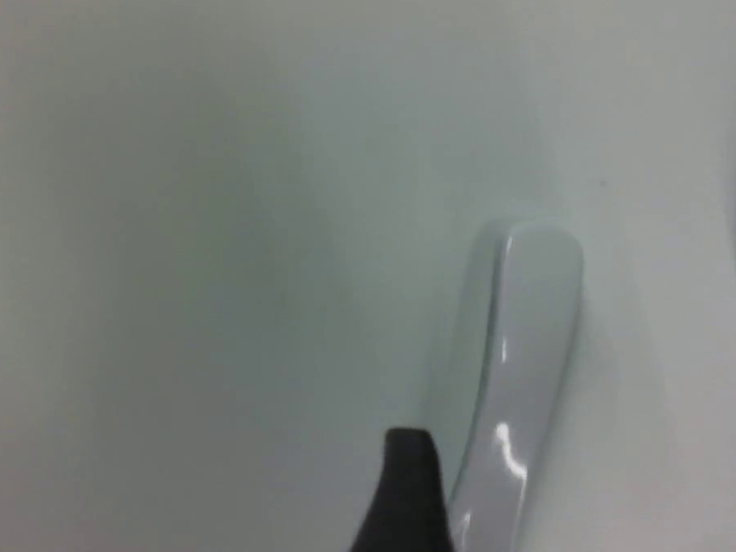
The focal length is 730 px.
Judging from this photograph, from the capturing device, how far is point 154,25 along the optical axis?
0.153 meters

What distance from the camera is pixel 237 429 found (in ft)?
0.534

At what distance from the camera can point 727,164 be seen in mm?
165

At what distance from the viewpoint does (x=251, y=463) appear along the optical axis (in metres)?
0.164

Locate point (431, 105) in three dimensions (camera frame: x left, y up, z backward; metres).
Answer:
(-0.013, 0.036, -0.158)

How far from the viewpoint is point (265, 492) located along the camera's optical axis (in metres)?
0.165

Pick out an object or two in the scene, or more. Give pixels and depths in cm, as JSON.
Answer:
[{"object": "plain white spoon", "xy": [522, 354], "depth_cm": 16.5}]

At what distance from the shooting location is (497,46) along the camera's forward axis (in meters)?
0.158

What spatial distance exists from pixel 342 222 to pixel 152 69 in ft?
0.166

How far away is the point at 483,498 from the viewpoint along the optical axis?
0.551ft

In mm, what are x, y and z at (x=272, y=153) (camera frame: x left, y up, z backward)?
(20, 26, -157)

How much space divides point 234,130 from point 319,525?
0.296ft

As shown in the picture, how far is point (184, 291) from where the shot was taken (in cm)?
15.9

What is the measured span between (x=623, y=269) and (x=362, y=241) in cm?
5.8

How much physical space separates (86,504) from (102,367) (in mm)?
32
